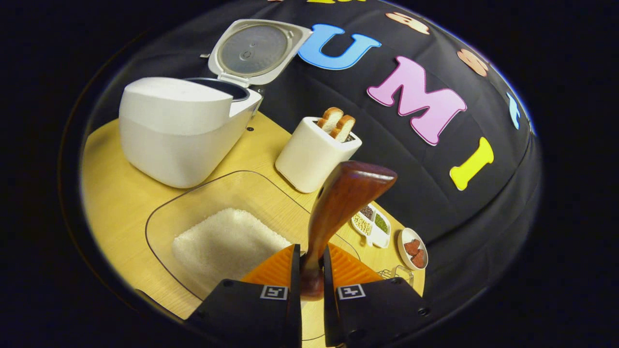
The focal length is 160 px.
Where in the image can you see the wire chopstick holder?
(394, 274)

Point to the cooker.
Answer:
(179, 130)

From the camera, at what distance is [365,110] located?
1.728ft

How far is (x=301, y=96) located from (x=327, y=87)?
0.122 metres

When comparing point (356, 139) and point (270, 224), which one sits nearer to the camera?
point (270, 224)

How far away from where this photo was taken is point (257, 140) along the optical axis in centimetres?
46.5

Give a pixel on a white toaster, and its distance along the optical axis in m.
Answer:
[314,157], 0.314 m

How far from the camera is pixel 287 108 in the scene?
630mm

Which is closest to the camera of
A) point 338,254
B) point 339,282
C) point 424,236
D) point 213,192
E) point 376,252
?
point 339,282

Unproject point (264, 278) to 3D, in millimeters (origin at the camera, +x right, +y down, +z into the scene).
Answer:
(-28, 71, 74)

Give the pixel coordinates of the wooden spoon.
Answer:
[341, 203]

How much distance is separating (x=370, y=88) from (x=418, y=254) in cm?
72.3

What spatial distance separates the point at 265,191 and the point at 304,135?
6.34 inches

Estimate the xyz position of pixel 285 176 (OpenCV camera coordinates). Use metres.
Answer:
(-0.059, -0.002, 0.374)

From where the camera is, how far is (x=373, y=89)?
0.474 meters

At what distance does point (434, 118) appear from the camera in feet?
1.365

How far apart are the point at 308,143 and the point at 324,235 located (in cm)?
24.6

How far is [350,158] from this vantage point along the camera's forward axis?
0.637 meters

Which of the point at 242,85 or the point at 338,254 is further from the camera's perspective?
the point at 242,85

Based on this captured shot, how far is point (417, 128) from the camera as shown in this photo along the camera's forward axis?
18.50 inches

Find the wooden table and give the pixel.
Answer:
(110, 193)

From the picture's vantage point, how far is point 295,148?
327 millimetres
